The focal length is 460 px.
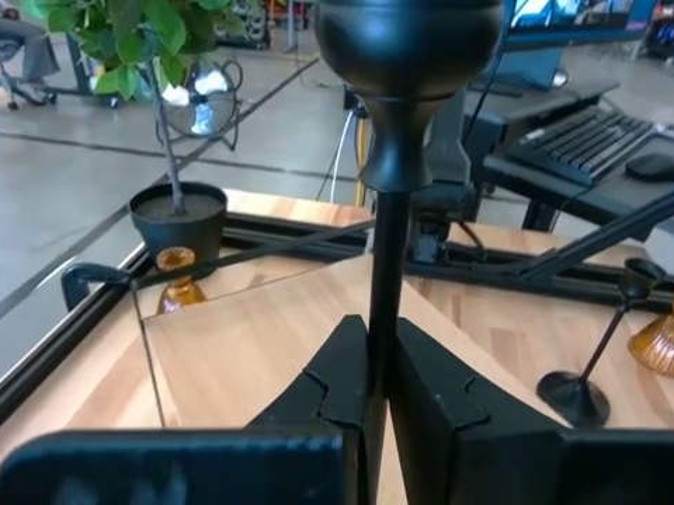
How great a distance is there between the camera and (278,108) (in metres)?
4.126

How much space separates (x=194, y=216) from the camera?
57.3 cm

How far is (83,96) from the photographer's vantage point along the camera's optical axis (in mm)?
4005

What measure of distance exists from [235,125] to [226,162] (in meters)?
0.653

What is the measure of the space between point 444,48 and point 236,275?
56.7cm

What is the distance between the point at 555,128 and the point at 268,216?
0.607 m

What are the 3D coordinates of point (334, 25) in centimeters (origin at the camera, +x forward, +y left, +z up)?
(6.9, 0.0, 3.4)

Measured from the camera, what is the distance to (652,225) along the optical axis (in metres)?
0.583

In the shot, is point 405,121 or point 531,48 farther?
point 531,48

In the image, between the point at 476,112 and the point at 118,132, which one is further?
the point at 118,132

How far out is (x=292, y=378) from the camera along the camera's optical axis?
0.280m

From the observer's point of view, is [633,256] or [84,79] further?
[84,79]

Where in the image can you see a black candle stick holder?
(377,253)

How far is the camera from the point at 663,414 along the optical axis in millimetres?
455

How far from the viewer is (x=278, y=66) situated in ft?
17.398

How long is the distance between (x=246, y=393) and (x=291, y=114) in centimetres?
400.5

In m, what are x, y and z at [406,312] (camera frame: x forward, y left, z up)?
(0.339, -0.052, -0.045)

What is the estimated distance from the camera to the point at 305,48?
6.042 metres
